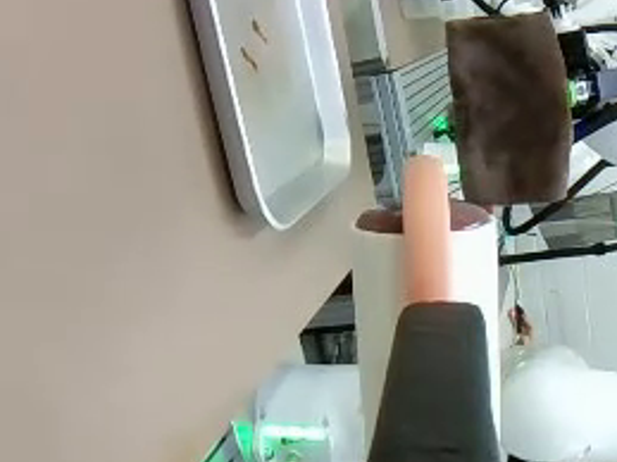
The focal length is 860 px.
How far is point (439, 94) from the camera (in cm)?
241.6
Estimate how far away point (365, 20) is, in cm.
187.6
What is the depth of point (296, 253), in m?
0.820
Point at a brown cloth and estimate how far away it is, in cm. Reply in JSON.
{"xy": [506, 58], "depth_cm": 68.9}
